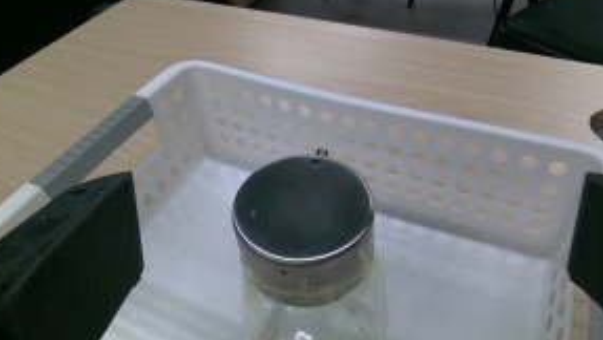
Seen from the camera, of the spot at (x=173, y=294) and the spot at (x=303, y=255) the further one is the spot at (x=173, y=294).
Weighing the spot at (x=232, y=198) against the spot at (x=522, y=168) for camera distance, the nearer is the spot at (x=522, y=168).
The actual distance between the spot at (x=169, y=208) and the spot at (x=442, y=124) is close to 18.5 cm.
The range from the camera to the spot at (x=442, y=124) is 23.8 cm.
